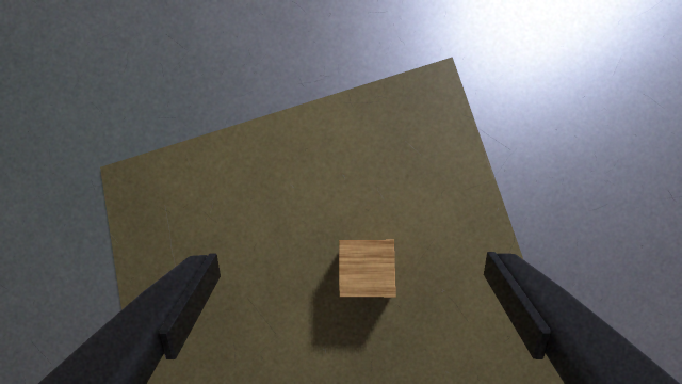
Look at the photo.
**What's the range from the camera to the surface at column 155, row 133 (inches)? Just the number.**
10.5

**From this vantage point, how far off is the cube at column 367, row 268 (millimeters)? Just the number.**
199

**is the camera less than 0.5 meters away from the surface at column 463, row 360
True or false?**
true

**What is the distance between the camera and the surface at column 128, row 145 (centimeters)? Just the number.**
26.7

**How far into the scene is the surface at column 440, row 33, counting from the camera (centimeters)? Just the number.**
24.8

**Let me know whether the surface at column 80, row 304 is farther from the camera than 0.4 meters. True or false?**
false

